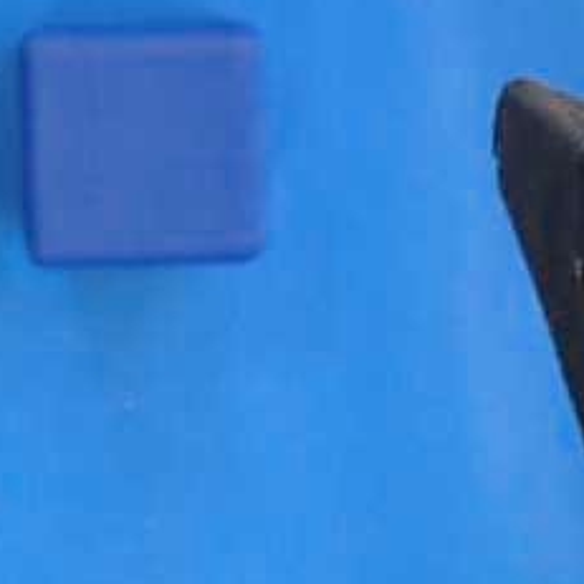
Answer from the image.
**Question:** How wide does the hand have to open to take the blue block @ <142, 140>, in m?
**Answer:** roughly 0.040 m

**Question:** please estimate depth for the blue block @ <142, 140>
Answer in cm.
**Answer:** Its depth is about 26.6 cm.

